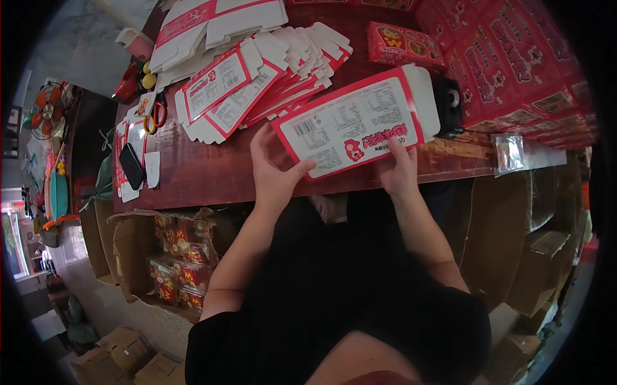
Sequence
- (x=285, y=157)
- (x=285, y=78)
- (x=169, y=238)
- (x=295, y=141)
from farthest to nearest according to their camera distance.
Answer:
(x=169, y=238)
(x=285, y=78)
(x=285, y=157)
(x=295, y=141)

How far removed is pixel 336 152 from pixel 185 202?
1.337 ft

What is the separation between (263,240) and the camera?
1.079 ft

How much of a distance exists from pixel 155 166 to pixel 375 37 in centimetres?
69.2

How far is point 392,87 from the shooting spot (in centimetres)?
20.7

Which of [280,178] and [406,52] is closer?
[280,178]

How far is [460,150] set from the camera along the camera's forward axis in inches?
15.80

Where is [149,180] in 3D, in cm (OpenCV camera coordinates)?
(-45.2, -2.3, 45.2)

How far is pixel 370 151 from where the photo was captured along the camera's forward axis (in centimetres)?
28.1

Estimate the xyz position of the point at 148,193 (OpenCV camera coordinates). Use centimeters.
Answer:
(-46.6, 1.5, 45.8)

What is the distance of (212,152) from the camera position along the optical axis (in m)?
0.446

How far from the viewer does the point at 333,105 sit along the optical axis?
24.6 cm

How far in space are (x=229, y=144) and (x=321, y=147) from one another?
260 mm

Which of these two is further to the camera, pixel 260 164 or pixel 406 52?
pixel 406 52

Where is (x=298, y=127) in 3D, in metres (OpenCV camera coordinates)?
(-0.008, -0.089, 0.281)

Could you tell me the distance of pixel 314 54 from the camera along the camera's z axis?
399mm

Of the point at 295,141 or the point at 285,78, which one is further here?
the point at 285,78

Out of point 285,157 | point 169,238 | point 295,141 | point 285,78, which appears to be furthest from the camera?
point 169,238

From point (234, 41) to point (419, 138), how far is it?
521 mm

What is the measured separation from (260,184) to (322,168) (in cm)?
10.1

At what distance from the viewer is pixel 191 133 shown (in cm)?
44.5

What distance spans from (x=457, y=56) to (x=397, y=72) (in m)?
0.337

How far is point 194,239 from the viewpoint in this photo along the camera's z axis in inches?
25.94
